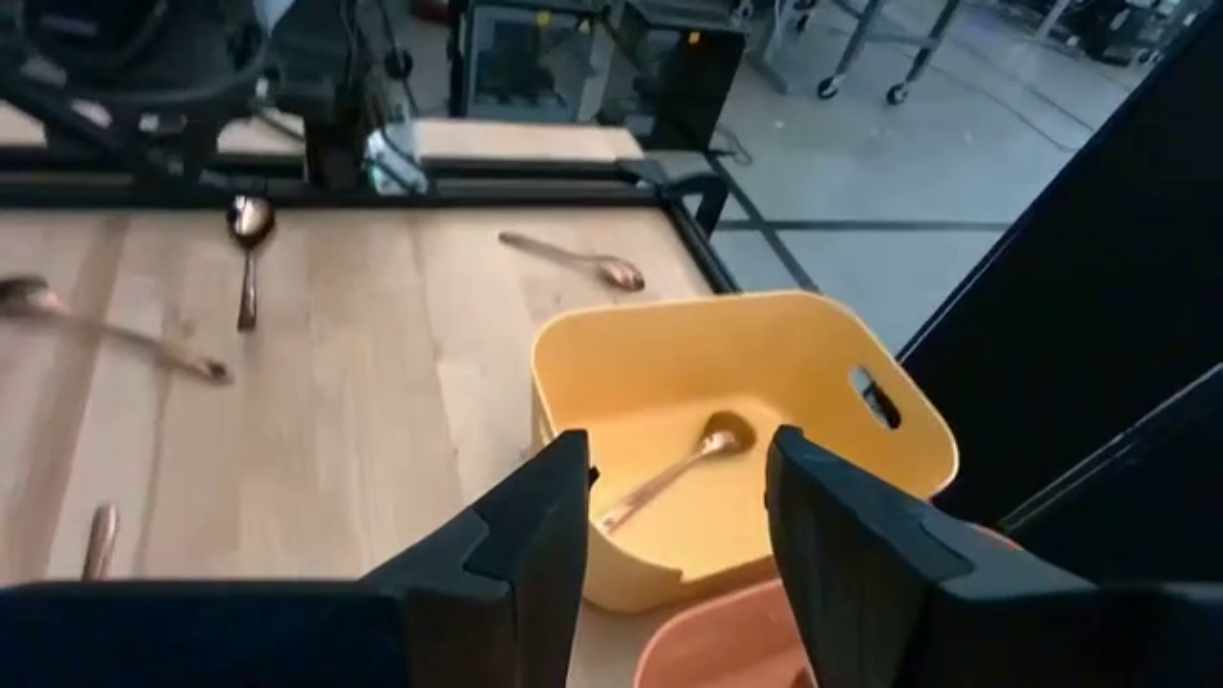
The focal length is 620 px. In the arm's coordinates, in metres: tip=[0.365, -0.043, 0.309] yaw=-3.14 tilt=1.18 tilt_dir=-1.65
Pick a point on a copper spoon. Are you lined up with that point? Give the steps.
Copper spoon: pixel (104, 528)
Going straight down, the gripper lands: below the picture
Error right in the picture ≈ -0.268 m
Error up in the picture ≈ 0.126 m
Picture right, in the arm's axes = (cos(yaw), sin(yaw)) = (cos(-3.14), sin(-3.14)) = (-1.000, -0.002)
Picture up, in the arm's axes = (-sin(yaw), cos(yaw)) = (0.002, -1.000)
Move = error right × picture right + error up × picture up = -0.268 × (-1.000, -0.002) + 0.126 × (0.002, -1.000) = (0.268, -0.125) m
Target = tip + move = (0.365, -0.043) + (0.268, -0.125) = (0.633, -0.168) m
Length of the move = √(0.268² + (-0.125)²) = 0.296 m
Lined up (within 0.02 m)? 0.296 ≥ 0.02, so no
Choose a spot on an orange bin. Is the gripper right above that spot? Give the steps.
Orange bin: pixel (767, 356)
Going straight down, the gripper lands: below the picture
Error right in the picture ≈ 0.171 m
Error up in the picture ≈ 0.315 m
Picture right, in the arm's axes = (cos(yaw), sin(yaw)) = (cos(-3.14), sin(-3.14)) = (-1.000, -0.002)
Picture up, in the arm's axes = (-sin(yaw), cos(yaw)) = (0.002, -1.000)
Move = error right × picture right + error up × picture up = 0.171 × (-1.000, -0.002) + 0.315 × (0.002, -1.000) = (-0.170, -0.315) m
Target = tip + move = (0.365, -0.043) + (-0.170, -0.315) = (0.195, -0.358) m
Length of the move = √((-0.170)² + (-0.315)²) = 0.358 m
Lined up (within 0.02 m)? 0.358 ≥ 0.02, so no
